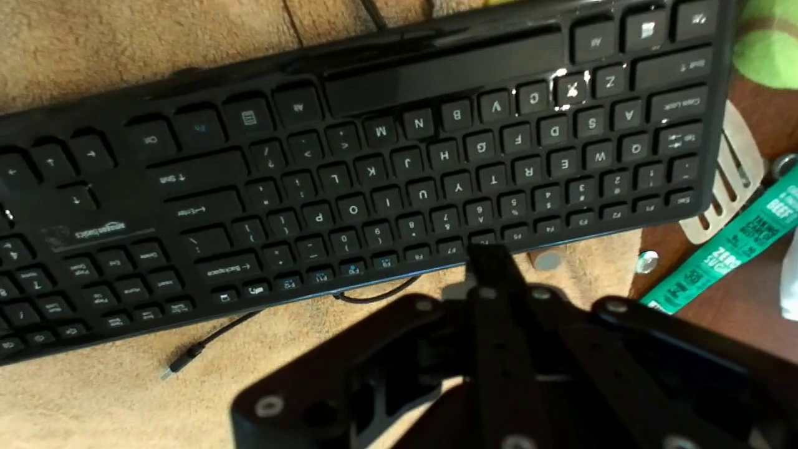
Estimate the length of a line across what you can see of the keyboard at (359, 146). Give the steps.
True span ≈ 13.2 cm
Edges: (337, 42), (388, 279)
Span in the image = √((388 - 337)² + (279 - 42)²) = 242 px
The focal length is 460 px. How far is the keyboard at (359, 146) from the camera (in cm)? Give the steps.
Distance = focal length · true span / span in the image = 460 · 13.2 / 242 = 25.1 cm
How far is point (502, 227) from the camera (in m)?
0.26
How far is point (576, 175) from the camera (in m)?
0.25
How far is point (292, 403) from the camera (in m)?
0.09
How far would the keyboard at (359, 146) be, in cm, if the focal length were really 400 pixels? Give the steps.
Distance = focal length · true span / span in the image = 400 · 13.2 / 242 = 21.8 cm
